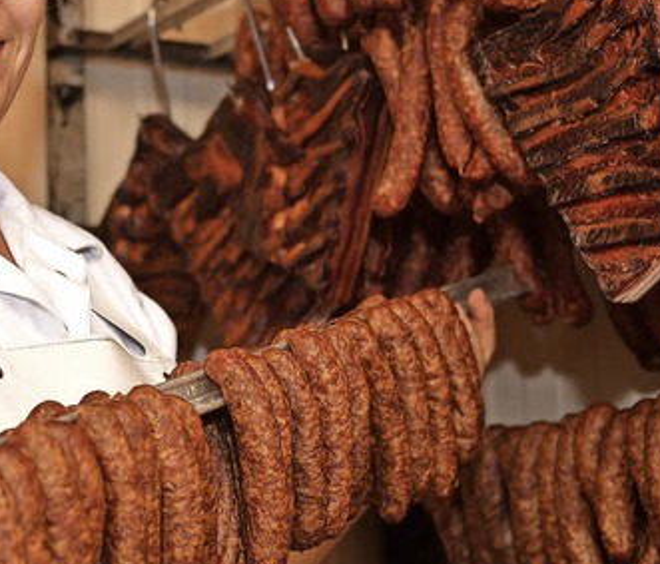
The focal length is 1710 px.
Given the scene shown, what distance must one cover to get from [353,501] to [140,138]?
2063 mm

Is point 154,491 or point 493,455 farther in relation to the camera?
point 493,455

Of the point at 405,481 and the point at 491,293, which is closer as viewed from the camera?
the point at 405,481

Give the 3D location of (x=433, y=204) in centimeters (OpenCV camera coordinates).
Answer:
(22, -16, 363)

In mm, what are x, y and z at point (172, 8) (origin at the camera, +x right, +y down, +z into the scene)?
(-427, -741, 4609)

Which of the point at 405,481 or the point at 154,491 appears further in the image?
the point at 405,481

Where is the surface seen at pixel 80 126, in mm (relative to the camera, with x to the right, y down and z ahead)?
(-722, -451, 4917)

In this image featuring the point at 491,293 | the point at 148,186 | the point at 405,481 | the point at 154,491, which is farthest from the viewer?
the point at 148,186

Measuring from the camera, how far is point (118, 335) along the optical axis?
3.17 m

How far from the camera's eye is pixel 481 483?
3.79 meters

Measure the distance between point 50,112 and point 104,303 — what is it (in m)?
1.81

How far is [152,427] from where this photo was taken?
244 cm

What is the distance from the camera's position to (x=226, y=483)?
266 cm

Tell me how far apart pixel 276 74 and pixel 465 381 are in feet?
5.20

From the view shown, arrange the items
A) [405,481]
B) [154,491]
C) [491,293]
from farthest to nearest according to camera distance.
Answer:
[491,293] > [405,481] > [154,491]

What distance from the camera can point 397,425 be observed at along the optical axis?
2808 millimetres

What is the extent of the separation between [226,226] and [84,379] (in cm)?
151

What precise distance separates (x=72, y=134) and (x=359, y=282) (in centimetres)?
131

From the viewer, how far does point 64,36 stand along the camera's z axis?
4857 mm

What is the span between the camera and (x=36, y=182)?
4827 mm

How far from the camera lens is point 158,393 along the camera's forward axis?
8.23ft

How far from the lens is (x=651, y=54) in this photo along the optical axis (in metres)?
2.89

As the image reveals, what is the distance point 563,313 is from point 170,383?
4.41 ft
